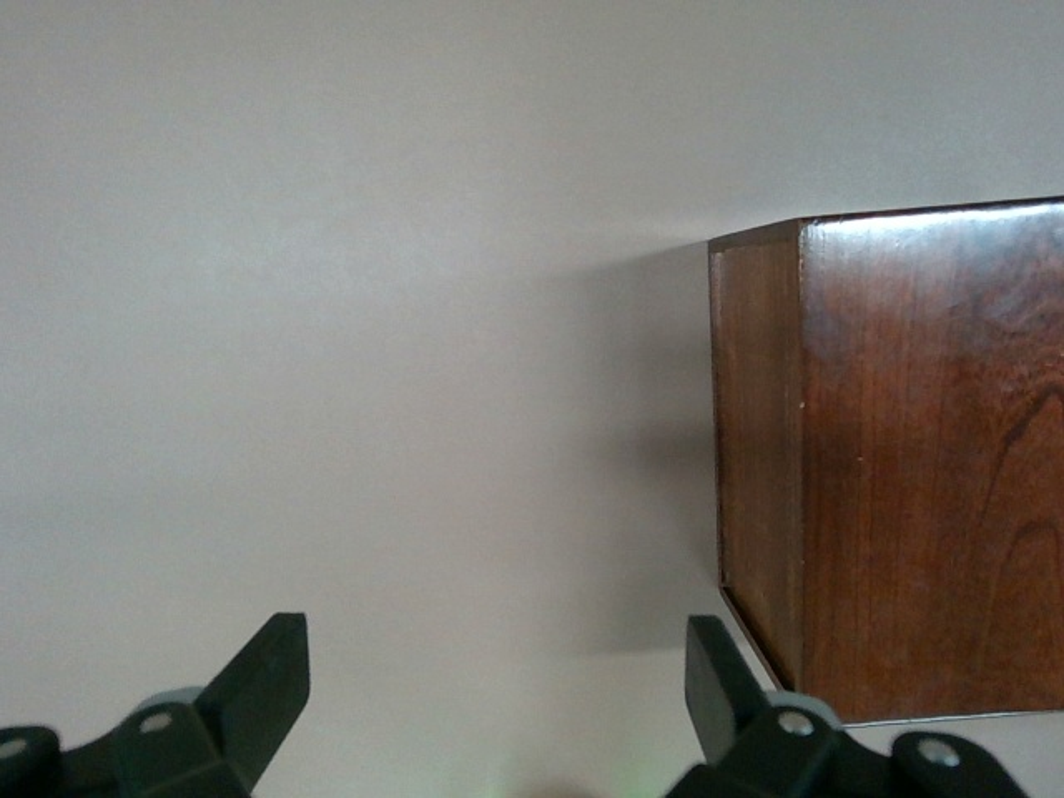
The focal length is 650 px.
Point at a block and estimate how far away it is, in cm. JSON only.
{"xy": [888, 344], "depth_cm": 39.3}
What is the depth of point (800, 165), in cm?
57.7
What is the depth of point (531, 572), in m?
0.650
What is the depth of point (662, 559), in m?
0.647
